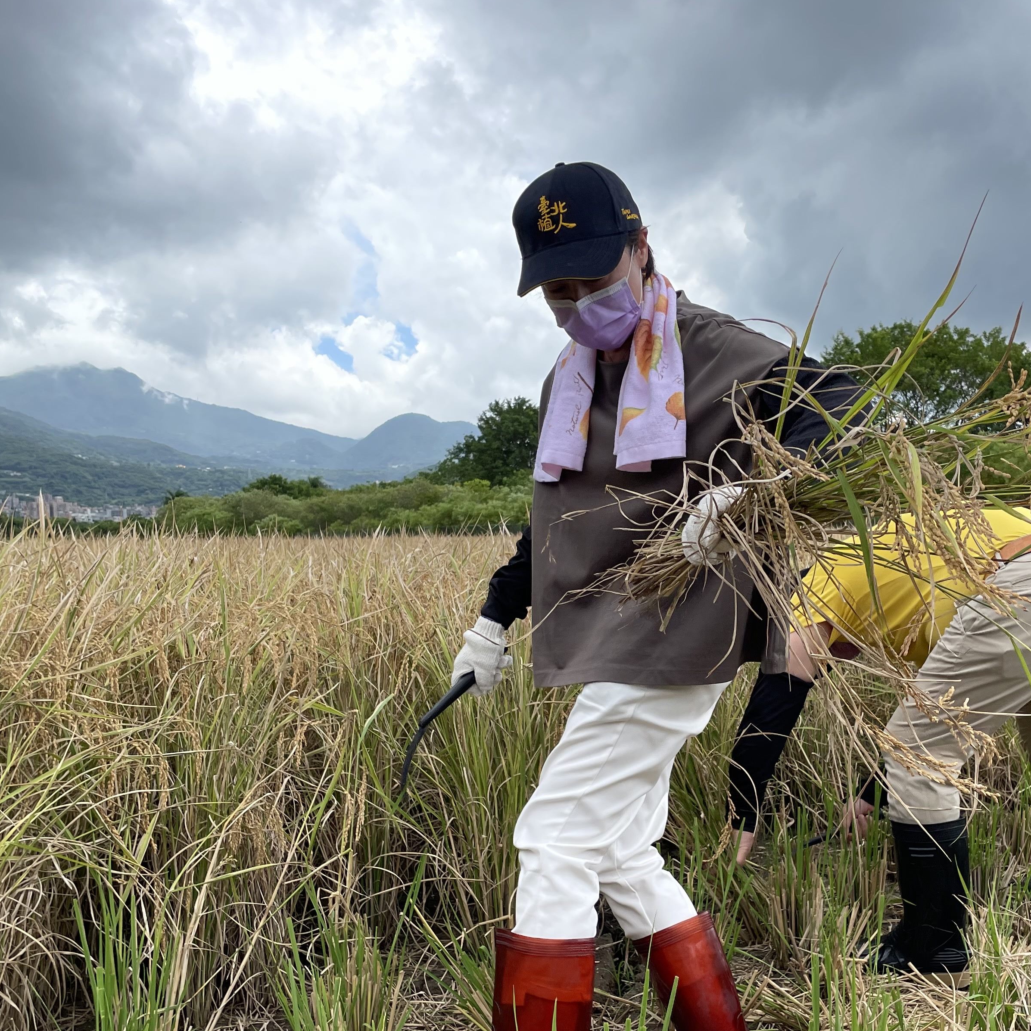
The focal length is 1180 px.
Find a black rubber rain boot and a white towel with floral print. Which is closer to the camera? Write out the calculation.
Black rubber rain boot: pixel (930, 902), depth ≈ 238.2 cm
White towel with floral print: pixel (639, 397), depth ≈ 185.2 cm
Comparison: 185.2 < 238.2
Answer: white towel with floral print
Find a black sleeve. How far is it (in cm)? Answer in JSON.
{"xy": [762, 744], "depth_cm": 250.9}
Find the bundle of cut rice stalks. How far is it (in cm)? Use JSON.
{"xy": [955, 484], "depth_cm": 162.6}
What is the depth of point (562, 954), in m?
1.84
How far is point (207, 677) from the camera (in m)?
2.38
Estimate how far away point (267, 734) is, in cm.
236.1
